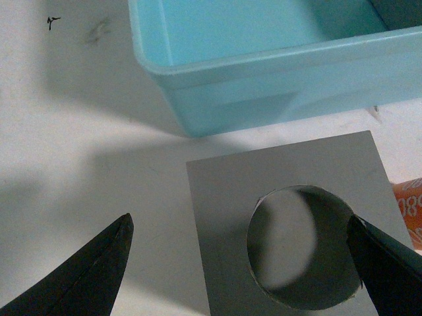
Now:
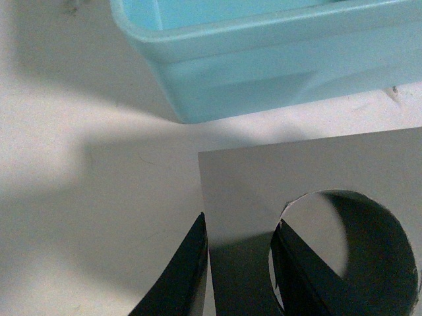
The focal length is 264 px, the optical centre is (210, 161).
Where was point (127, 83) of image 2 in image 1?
[139, 102]
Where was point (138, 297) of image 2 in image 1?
[148, 291]
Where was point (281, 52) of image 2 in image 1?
[265, 81]
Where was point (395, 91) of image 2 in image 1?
[376, 110]
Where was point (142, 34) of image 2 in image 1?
[156, 69]
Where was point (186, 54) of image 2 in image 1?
[189, 83]
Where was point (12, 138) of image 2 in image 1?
[39, 149]
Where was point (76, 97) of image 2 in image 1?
[95, 113]
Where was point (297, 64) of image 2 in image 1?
[281, 89]
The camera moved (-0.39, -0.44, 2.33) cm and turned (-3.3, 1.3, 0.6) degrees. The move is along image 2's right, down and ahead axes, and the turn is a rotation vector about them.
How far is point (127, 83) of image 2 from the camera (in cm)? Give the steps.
Match in image 1: (139, 102)
Lens distortion: small
Corrected for the turn = (139, 102) rotated by (3.3, -1.3, -0.6) degrees = (131, 86)
Disparity in x = 131 - 127 = 4 px, too small to triangulate
Estimated depth ~ 18.8 cm
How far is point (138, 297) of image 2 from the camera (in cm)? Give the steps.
Match in image 1: (148, 291)
Lens distortion: small
Corrected for the turn = (148, 291) rotated by (3.3, -1.3, -0.6) degrees = (145, 274)
Disparity in y = 274 - 297 = -23 px
Pixels from centre = 274 - 161 = 113 px
Depth = (focal length * move down - pixels from centre * move ahead) / disparity = (264 * (-0.44) - 113 * 2.33) / (-23) = (-116.16 - 263.29) / (-23) = -379.45 / (-23) = 16.5 cm
